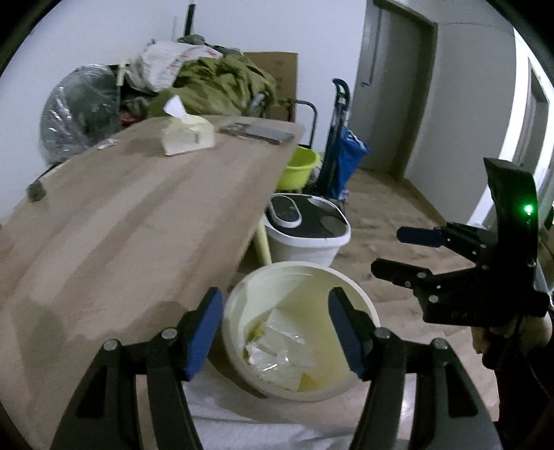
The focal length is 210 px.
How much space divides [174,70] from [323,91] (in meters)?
1.407

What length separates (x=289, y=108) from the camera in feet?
3.992

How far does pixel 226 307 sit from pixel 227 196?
0.151 m

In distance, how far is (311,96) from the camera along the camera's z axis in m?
1.611

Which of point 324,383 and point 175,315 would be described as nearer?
point 175,315

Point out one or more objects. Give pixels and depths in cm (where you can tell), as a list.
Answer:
- cream round bin [312,301]: 38.9 cm
- small dark scrap [36,190]
- white lidded appliance [305,232]: 81.0 cm
- wooden table [139,208]: 22.1 cm
- tissue pack [189,135]: 32.8 cm

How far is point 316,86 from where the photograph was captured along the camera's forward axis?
1543mm

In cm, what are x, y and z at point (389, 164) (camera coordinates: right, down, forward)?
(149.2, -91.6, 234.6)

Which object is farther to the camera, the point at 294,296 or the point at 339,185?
the point at 339,185

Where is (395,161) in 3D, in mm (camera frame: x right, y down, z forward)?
(1560, -960, 2288)

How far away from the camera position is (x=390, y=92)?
1708 millimetres

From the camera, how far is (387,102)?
1796 mm

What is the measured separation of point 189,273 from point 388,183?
2.524 meters

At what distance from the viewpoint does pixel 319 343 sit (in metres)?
0.366

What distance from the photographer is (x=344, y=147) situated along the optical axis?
113.7 centimetres

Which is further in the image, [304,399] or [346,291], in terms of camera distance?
[346,291]

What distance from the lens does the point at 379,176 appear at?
7.542 ft

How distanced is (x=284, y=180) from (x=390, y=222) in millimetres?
1051
